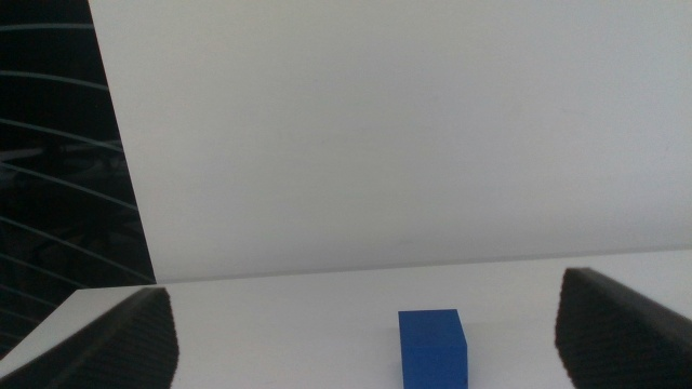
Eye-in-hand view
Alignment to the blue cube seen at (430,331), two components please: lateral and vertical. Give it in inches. right: 2.5 in; down: 6.4 in
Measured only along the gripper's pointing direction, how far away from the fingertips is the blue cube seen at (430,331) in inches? 8.6 in
